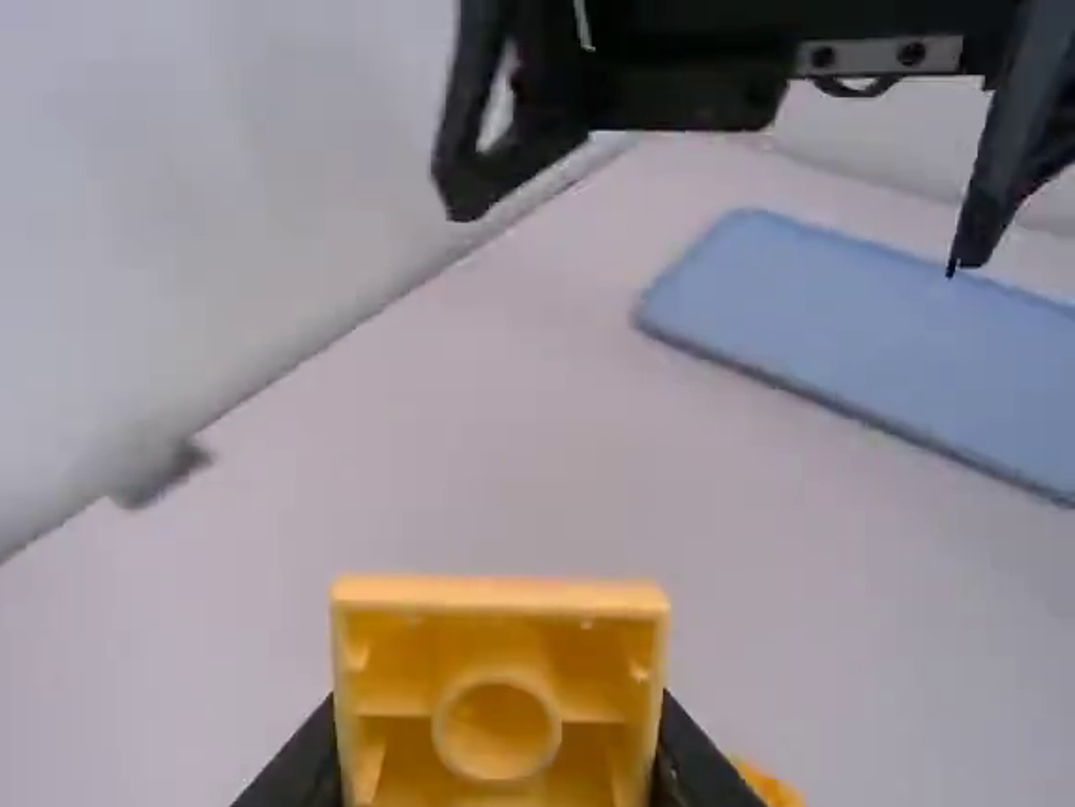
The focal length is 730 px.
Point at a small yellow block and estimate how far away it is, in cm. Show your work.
Position in the image: (499, 703)
Opposite edges: (338, 737), (656, 737)
Apparent size = 656 - 338 = 318 px
Real size ≈ 3.2 cm
Distance = focal length * real size / apparent size = 730 * 3.2 / 318 = 7.3 cm
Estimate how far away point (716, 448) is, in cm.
52.8
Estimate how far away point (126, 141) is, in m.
0.407
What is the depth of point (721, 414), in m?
0.554
